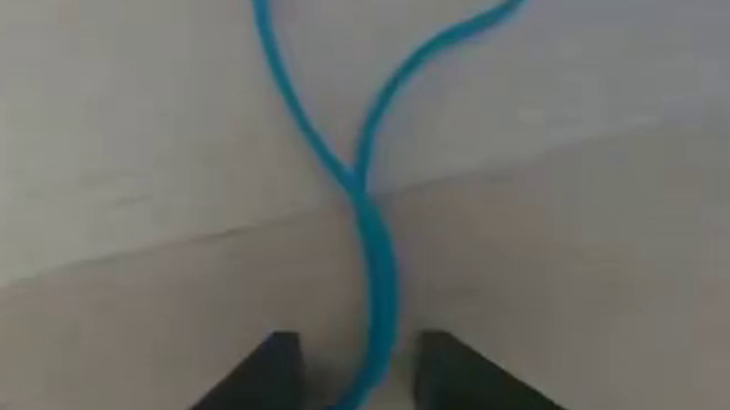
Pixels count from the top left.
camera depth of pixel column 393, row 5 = 3.9 inches
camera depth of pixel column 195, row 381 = 3.9 inches
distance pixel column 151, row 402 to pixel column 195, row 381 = 0.3 inches
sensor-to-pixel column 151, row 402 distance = 3.9 inches
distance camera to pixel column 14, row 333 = 3.8 inches
